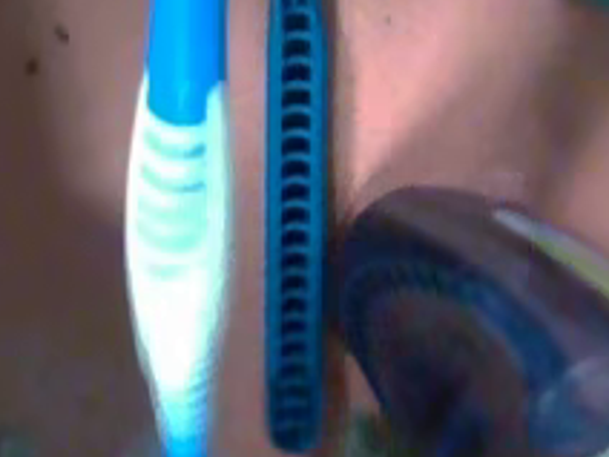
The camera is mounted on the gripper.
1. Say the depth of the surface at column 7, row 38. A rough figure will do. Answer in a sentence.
The camera is separated from the surface at column 7, row 38 by 7 inches.
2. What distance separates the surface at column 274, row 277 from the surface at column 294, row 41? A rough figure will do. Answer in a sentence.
The segment joining the surface at column 274, row 277 and the surface at column 294, row 41 has a length of 2 inches.
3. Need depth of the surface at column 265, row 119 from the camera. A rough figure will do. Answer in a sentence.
Measured from the camera, the surface at column 265, row 119 is 7 inches away.
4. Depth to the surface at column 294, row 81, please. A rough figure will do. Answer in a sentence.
The camera sees the surface at column 294, row 81 at a depth of 7 inches.
